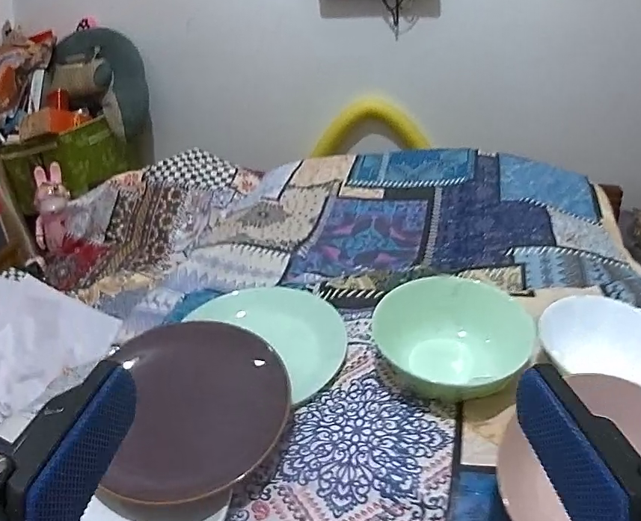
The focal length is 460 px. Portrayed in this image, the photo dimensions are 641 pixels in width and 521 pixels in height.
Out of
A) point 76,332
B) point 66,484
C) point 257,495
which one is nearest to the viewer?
point 66,484

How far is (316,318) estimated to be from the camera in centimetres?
49.0

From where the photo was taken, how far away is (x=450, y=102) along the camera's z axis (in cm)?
153.8

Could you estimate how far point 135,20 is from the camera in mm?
1606

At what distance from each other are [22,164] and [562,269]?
176.3 cm

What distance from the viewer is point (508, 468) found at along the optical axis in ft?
0.854

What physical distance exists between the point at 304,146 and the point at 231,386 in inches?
57.78

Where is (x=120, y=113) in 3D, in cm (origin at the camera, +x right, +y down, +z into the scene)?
(-77.3, -56.2, 160.6)

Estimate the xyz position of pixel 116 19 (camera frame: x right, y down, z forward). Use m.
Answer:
(-0.862, -1.005, 1.616)

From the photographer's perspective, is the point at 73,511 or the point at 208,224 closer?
the point at 73,511

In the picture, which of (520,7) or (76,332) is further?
(520,7)

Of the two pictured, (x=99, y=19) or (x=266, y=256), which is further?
(x=99, y=19)

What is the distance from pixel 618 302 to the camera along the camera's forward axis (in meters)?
0.403

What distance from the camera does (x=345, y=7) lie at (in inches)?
56.81

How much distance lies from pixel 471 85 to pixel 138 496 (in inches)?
62.22

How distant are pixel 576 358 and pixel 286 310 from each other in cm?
31.1

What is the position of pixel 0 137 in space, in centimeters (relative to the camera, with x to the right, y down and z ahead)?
(-125.9, -47.0, 145.3)

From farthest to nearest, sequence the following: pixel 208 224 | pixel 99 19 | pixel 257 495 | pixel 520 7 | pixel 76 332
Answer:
pixel 99 19 → pixel 520 7 → pixel 208 224 → pixel 76 332 → pixel 257 495

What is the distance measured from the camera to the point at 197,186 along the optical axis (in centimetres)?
109.3

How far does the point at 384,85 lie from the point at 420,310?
1309 mm

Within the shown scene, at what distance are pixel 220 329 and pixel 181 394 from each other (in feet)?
0.237

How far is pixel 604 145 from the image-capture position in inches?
57.59

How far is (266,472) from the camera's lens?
32.9cm
